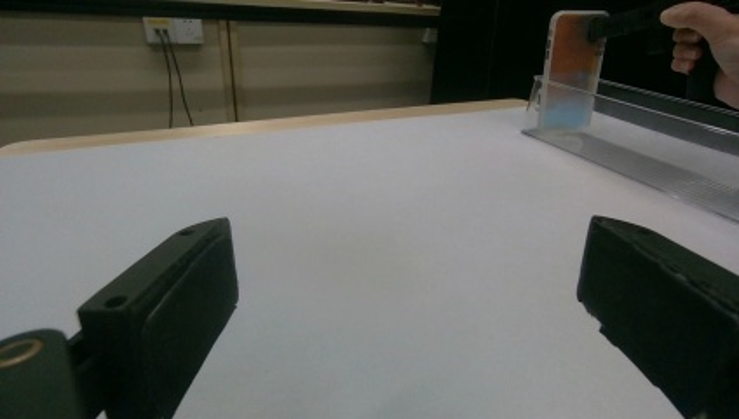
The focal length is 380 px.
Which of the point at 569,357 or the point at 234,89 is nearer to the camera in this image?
the point at 569,357

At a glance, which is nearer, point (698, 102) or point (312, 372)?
point (312, 372)

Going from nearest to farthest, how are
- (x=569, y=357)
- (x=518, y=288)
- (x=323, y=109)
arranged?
(x=569, y=357) < (x=518, y=288) < (x=323, y=109)

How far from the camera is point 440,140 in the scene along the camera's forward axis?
1.486ft

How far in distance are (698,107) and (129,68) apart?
4.687 ft

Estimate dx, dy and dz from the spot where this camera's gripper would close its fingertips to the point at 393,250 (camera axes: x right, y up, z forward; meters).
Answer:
(0.006, -0.020, 0.148)

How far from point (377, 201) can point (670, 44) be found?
1.225ft

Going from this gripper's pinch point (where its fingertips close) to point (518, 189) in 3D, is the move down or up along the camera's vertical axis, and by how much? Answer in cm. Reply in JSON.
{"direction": "up", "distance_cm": 2.7}

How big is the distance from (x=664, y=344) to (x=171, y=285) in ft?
0.303

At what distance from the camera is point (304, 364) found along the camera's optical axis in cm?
18.0

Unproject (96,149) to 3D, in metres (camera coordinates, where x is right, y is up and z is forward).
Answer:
(-0.253, 0.056, 0.347)

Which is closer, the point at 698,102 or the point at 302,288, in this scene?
the point at 302,288

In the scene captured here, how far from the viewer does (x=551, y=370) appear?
0.620 feet

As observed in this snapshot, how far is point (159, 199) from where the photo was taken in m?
0.287

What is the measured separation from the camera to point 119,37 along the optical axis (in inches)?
45.61

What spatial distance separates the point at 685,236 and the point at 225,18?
104.6 cm

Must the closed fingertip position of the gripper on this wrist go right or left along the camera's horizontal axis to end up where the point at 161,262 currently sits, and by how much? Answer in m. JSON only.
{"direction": "left", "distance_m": 0.049}

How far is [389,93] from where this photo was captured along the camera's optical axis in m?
1.864

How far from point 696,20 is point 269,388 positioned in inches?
18.83

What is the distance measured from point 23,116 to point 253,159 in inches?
48.07

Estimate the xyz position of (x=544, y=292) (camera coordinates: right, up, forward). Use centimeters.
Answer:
(11.0, -5.2, 23.9)

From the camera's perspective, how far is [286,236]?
10.36 inches

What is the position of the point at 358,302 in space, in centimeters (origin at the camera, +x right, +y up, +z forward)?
(-0.7, -5.3, 21.7)

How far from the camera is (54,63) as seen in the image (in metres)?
1.104

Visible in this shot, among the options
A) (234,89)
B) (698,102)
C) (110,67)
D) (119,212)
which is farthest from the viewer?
(234,89)

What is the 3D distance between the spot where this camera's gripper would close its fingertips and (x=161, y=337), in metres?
0.069

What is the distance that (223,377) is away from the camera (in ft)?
0.558
